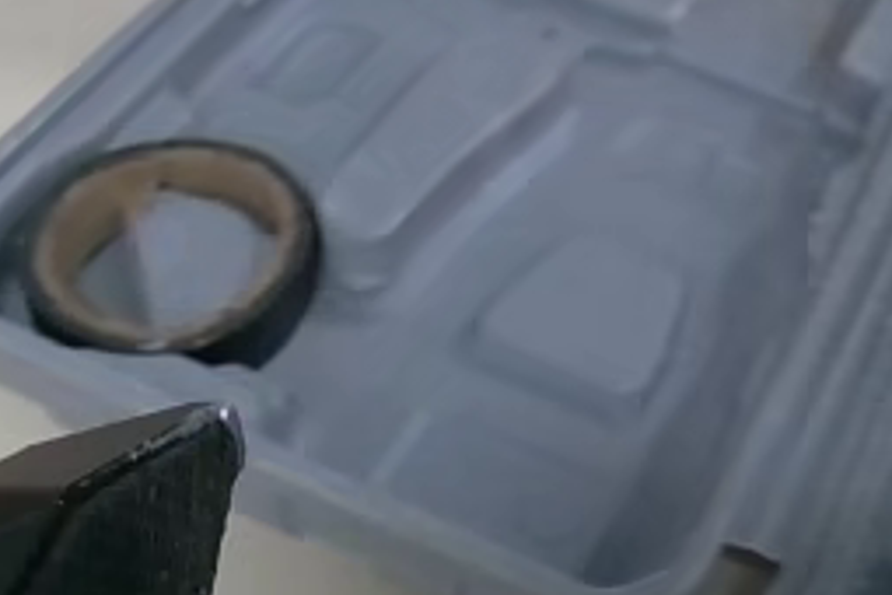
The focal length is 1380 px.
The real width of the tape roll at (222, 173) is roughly 4 centimeters.
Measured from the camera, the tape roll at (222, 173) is 21 centimeters away.
